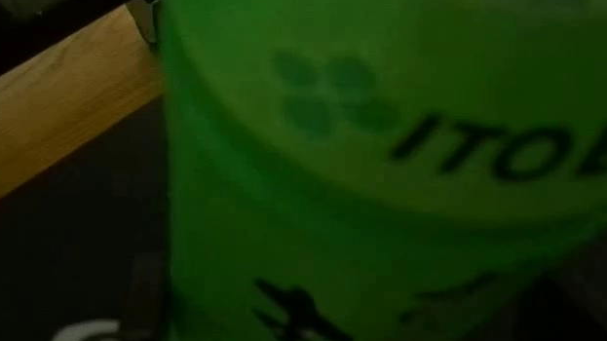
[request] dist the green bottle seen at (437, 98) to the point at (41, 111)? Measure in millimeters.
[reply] 747
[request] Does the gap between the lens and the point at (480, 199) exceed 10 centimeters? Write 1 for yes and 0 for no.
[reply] 0
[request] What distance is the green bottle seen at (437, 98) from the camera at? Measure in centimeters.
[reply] 7.1
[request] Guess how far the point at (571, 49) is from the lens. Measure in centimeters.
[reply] 6.9
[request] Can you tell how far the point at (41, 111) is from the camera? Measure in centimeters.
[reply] 75.4
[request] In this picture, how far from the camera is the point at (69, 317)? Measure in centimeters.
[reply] 21.1
